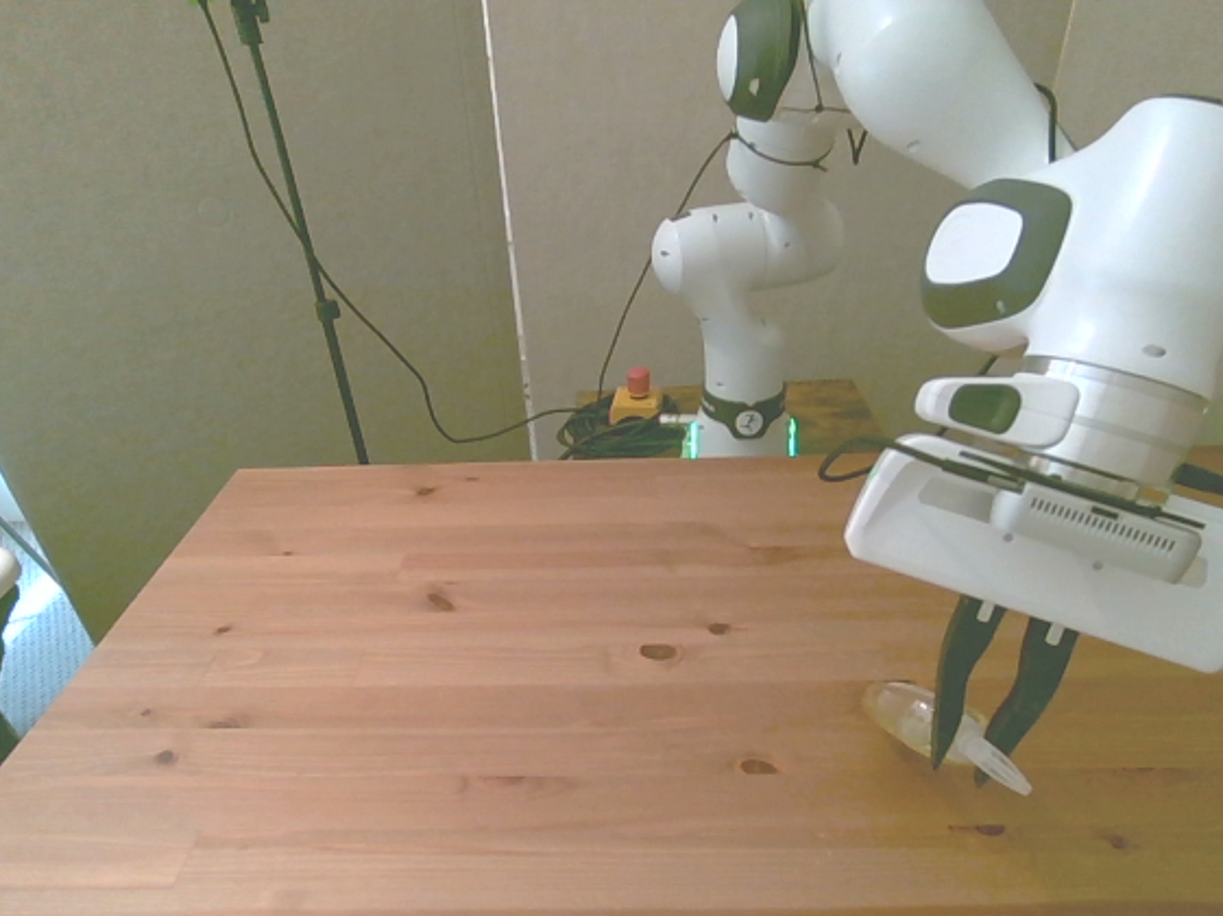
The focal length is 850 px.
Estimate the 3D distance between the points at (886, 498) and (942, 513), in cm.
3.0
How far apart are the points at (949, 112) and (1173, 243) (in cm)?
26.4
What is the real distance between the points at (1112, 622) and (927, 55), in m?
0.393
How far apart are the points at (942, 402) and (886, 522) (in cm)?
6.8
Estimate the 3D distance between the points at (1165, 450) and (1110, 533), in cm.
5.0
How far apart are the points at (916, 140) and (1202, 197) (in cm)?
27.3
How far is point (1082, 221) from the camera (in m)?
0.419
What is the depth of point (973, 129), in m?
0.595
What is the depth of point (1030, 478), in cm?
42.9
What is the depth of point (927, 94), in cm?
58.6
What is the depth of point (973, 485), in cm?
44.1
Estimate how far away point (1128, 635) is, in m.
0.430
